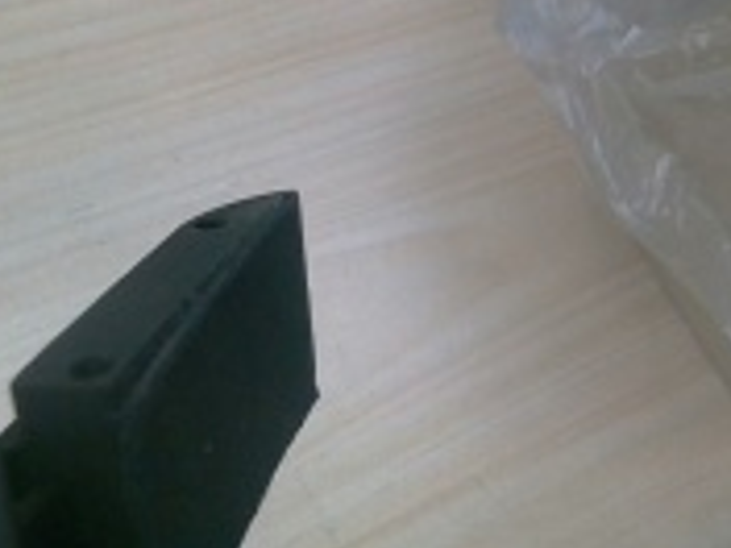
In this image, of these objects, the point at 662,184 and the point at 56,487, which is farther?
the point at 662,184

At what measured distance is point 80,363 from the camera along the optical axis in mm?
71

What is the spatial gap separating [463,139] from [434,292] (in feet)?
0.16

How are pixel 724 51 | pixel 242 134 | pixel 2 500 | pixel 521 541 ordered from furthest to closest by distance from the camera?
pixel 242 134 → pixel 521 541 → pixel 724 51 → pixel 2 500

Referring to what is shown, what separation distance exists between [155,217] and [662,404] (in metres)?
0.15

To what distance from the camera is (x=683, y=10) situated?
143 millimetres

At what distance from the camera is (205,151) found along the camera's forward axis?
0.26 metres

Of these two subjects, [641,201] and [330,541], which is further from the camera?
[330,541]

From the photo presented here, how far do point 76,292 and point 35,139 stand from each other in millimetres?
45

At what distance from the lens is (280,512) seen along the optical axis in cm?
24.3

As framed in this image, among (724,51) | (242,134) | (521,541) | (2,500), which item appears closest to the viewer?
(2,500)

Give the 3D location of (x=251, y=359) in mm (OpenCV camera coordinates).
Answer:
(-10, 7, 85)

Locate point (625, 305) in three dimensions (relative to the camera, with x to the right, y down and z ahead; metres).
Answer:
(0.075, 0.009, 0.255)

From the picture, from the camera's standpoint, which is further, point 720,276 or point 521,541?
point 521,541

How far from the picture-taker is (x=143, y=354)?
7.1 cm

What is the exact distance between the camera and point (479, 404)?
0.25 metres

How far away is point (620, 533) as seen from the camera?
24.1 centimetres

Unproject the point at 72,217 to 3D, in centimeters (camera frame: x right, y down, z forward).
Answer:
(-7.5, -1.6, 26.0)

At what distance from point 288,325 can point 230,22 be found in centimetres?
20.1

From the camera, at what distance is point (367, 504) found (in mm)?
243

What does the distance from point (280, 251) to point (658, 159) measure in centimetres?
8.9

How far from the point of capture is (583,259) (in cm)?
25.9
